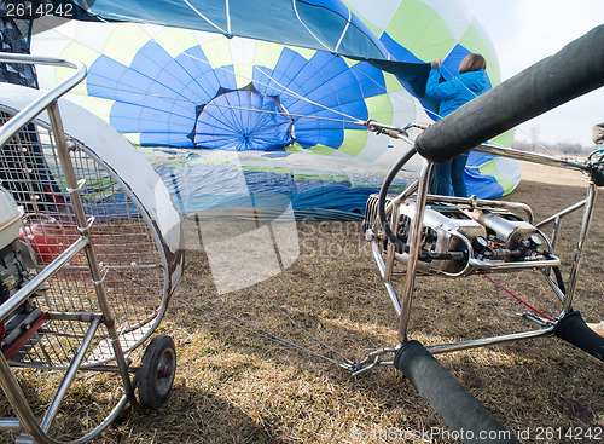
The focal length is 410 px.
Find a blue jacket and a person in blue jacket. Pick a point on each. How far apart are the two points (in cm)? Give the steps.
Blue jacket: at (454, 90), depth ≈ 392.4 cm
Person in blue jacket: at (448, 105), depth ≈ 407.1 cm
Difference across the image ≈ 10.8 cm
Depth difference = 407.1 - 392.4 = 14.7 cm
Total distance = √(difference across the image² + depth difference²) = √(10.8² + 14.7²) = 18.2 cm
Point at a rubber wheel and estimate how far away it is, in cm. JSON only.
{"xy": [157, 372], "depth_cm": 171.6}
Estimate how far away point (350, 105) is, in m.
5.580
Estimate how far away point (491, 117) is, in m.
1.054
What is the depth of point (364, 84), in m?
5.404
